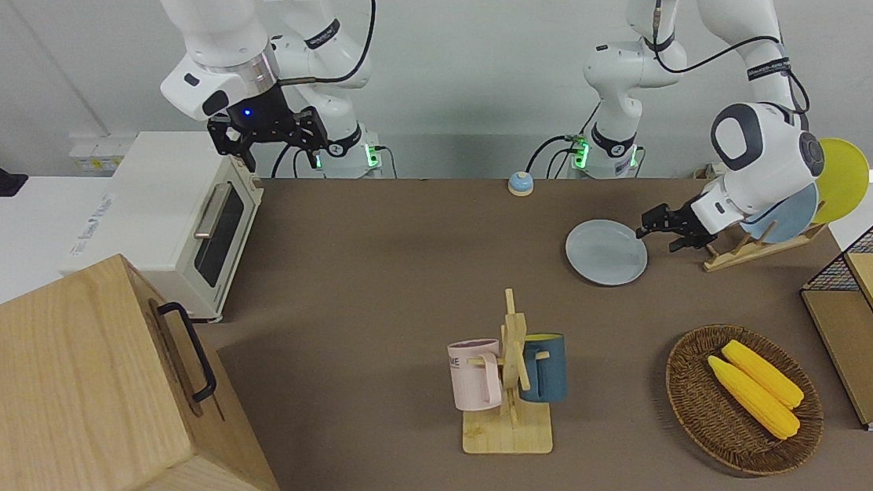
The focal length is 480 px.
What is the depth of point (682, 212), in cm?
91.7
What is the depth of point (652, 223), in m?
0.946
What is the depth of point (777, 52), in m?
0.832
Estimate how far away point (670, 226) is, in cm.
94.9
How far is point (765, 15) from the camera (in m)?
0.792
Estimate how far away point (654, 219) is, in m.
0.935
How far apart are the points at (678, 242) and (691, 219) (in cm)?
13.0
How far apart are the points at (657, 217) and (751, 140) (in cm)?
21.3
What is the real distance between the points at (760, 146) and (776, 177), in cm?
5.6
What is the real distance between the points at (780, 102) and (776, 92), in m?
0.020
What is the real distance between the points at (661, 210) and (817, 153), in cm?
26.2
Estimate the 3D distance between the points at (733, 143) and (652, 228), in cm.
22.5
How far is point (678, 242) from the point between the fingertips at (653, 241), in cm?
5.2
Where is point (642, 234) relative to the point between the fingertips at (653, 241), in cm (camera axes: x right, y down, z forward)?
-3.6, -1.3, -3.7
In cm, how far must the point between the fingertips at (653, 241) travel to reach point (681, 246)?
5.6
